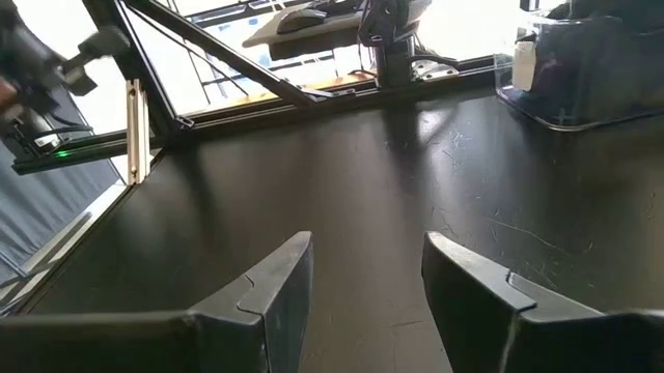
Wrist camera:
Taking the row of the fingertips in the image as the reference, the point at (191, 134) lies above it.
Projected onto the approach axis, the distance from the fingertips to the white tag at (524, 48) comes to 27.8 cm.
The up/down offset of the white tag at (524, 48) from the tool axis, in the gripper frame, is 6.8 cm up.
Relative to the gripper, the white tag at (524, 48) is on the right.
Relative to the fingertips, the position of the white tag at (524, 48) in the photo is higher.
